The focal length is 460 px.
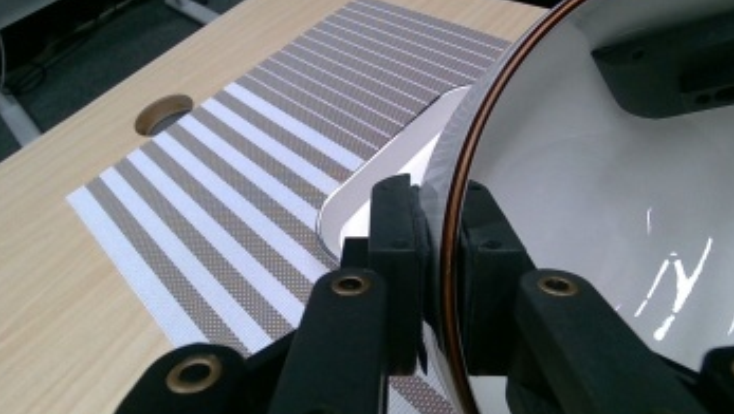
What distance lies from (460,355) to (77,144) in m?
0.397

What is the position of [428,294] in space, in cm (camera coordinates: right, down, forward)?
(1.1, 1.5, 8.1)

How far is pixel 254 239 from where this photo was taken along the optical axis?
0.900 ft

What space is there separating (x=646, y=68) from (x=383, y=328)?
76 millimetres

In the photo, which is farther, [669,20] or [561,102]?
[561,102]

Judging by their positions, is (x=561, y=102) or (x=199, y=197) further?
(x=199, y=197)

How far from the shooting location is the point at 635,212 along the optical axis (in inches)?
5.51

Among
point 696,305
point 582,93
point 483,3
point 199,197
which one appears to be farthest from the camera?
point 483,3

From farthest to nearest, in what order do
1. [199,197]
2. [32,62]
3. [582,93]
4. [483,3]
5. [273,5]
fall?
1. [32,62]
2. [273,5]
3. [483,3]
4. [199,197]
5. [582,93]

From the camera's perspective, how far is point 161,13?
191.7cm

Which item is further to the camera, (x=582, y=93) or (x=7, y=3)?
(x=7, y=3)

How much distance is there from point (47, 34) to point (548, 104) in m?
2.278

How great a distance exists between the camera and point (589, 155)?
0.126m

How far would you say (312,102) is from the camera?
13.50 inches

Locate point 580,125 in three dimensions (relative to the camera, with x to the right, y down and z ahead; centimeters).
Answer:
(5.7, -2.2, 11.9)

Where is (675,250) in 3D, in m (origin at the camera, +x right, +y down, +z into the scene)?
(0.100, 0.014, 0.144)

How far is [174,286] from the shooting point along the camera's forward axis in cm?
26.6

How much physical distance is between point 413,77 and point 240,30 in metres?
0.197

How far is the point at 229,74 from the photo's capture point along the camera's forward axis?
39.0 centimetres

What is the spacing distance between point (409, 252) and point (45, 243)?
0.321 m

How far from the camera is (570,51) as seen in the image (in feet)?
0.322

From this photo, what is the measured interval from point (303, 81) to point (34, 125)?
160.3cm

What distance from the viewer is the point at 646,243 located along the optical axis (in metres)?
0.144
